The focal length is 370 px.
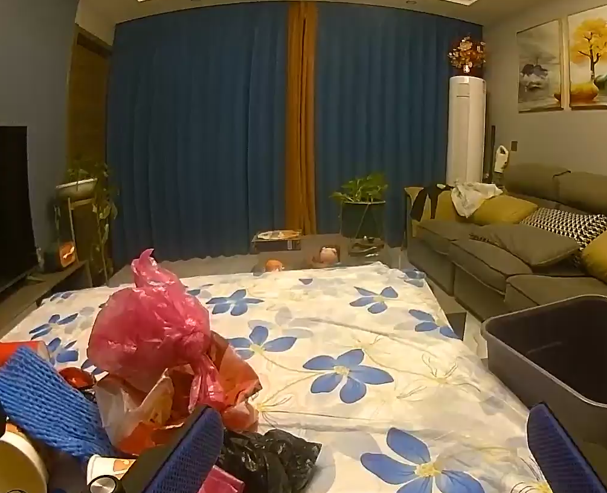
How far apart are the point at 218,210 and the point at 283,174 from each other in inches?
26.65

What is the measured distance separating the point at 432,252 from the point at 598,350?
6.988 feet

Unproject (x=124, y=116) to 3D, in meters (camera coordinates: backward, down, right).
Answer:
(-3.141, -1.277, -1.743)

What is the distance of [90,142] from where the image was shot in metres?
2.878

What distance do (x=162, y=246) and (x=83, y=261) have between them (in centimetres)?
133.2

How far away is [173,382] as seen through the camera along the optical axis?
262 mm

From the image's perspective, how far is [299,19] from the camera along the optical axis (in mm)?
3081

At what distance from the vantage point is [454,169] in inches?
128.22

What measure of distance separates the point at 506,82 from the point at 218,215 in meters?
2.935

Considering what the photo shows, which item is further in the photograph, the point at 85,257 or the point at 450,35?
the point at 450,35

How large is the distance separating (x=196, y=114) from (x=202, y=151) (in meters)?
0.360

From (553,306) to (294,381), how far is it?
35.6 cm

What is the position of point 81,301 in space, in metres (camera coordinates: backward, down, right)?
(-0.674, 0.091, -0.468)

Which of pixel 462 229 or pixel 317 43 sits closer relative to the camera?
pixel 462 229

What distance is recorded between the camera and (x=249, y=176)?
11.030ft

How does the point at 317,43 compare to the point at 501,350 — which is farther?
the point at 317,43

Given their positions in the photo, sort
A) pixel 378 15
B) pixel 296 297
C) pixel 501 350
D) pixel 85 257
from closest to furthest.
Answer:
pixel 501 350 → pixel 296 297 → pixel 85 257 → pixel 378 15

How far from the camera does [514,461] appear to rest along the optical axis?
23.3cm

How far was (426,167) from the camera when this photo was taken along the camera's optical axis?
3.433 m

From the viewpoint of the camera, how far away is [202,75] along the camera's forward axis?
3.136m

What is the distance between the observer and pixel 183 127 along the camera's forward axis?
3220 mm

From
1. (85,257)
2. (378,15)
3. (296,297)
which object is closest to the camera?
(296,297)

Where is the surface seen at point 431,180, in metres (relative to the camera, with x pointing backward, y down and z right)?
(-3.458, -0.667, 1.216)
